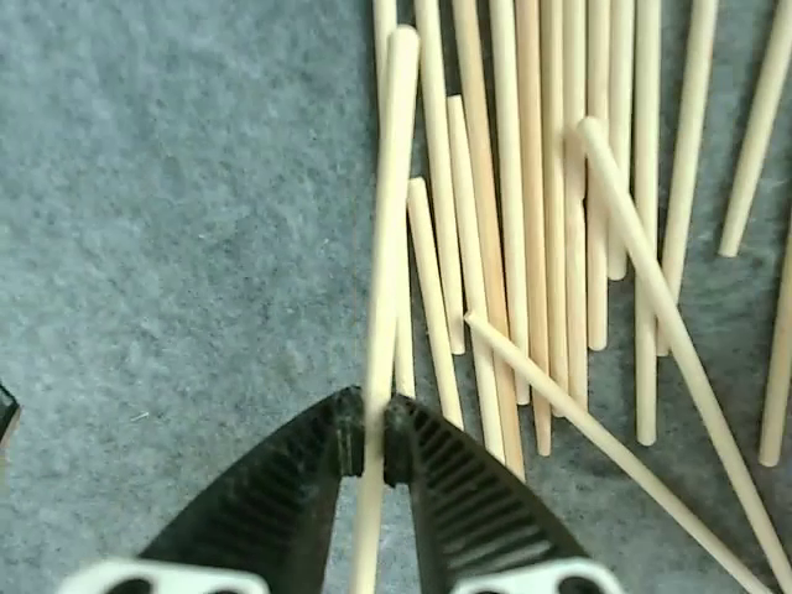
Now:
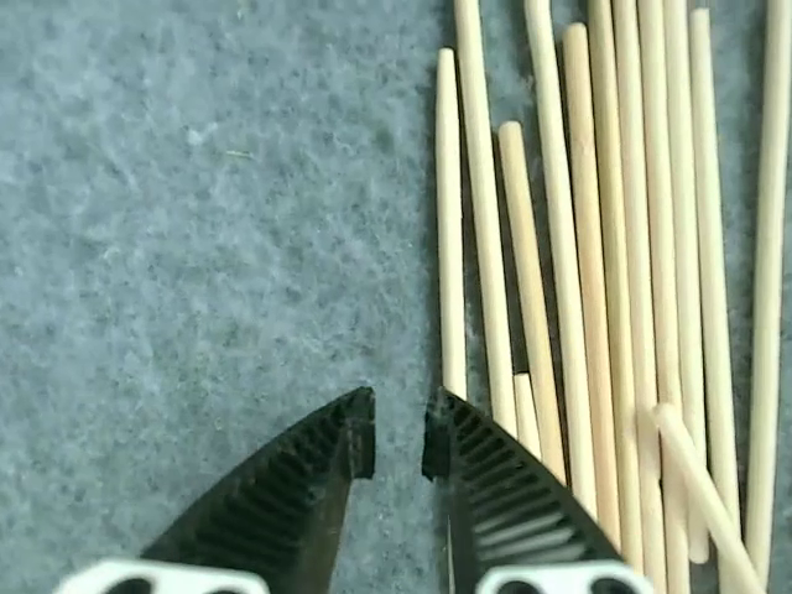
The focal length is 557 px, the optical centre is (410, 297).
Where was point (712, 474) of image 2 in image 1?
[634, 197]
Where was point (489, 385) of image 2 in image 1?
[424, 109]
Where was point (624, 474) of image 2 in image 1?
[549, 195]
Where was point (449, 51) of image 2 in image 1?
out of view
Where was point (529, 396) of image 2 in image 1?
[461, 117]
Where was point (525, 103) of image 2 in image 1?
out of view
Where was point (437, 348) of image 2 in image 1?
[372, 70]
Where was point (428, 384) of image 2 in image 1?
[365, 108]
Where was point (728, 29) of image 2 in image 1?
out of view
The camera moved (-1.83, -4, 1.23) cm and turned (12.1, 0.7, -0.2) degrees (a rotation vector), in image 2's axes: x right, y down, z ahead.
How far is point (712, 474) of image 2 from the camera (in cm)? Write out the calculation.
Same point in image 1: (634, 197)
Lens distortion: small
With the camera's turn undone = (634, 197) rotated by (-12.1, -0.7, 0.2) degrees = (623, 317)
Parallax in y = 317 - 474 = -157 px
Pixels from centre = 317 - 297 = 20 px
Depth = (focal length × move down - pixels from centre × move ahead) / parallax = (557 × (-4) - 20 × 1.23) / (-157) = (-2228 - 24.6) / (-157) = -2252.6 / (-157) = 14.3 cm
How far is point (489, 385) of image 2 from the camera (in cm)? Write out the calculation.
Same point in image 1: (424, 109)
Lens distortion: small
With the camera's turn undone = (424, 109) rotated by (-12.1, -0.7, 0.2) degrees = (417, 233)
Parallax in y = 233 - 385 = -152 px
Pixels from centre = 233 - 297 = -64 px
Depth = (focal length × move down - pixels from centre × move ahead) / parallax = (557 × (-4) - (-64) × 1.23) / (-152) = (-2228 - (-78.72)) / (-152) = -2149.28 / (-152) = 14.1 cm
